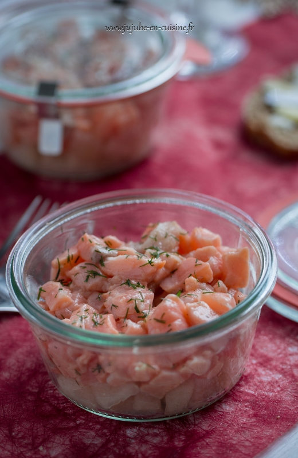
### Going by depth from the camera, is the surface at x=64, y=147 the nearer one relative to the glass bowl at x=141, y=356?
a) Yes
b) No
b

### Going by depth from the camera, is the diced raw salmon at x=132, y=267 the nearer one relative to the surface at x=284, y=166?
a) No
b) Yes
b

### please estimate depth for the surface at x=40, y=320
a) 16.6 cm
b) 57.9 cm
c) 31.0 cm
c

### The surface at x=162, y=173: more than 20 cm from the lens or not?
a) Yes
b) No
a

